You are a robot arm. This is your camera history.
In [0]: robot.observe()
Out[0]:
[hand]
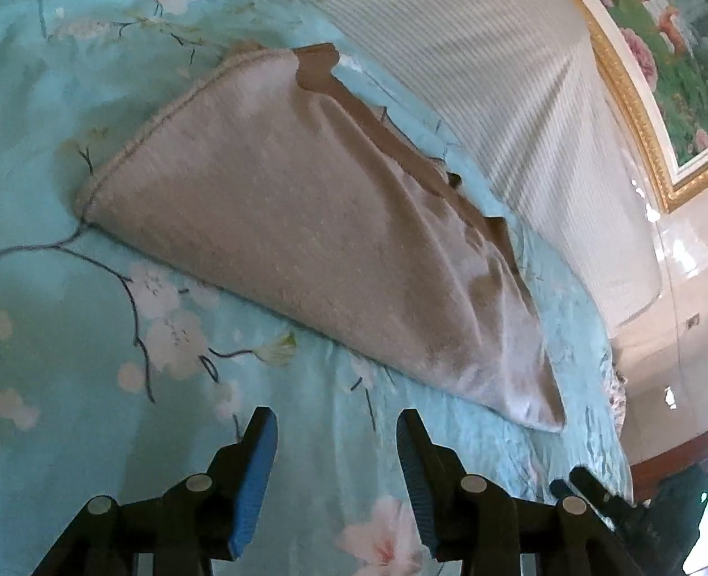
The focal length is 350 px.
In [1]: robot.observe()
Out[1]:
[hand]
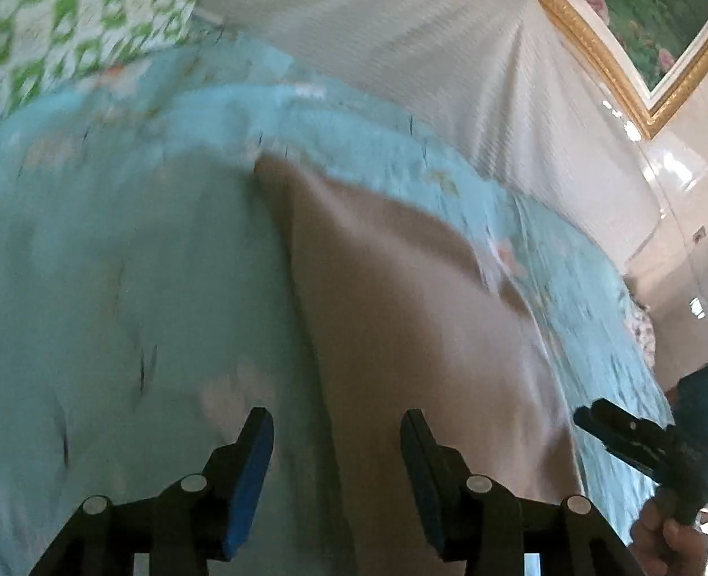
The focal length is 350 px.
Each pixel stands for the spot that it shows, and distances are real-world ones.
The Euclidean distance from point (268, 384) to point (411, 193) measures 33 centimetres.
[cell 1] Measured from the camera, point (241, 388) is 18 centimetres away.
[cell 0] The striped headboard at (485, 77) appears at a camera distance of 51 centimetres.
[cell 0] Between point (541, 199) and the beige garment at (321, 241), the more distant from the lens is point (541, 199).
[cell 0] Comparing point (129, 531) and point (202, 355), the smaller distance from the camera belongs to point (129, 531).
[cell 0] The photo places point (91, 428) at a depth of 9 centimetres.
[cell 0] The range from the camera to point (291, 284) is 18 centimetres.
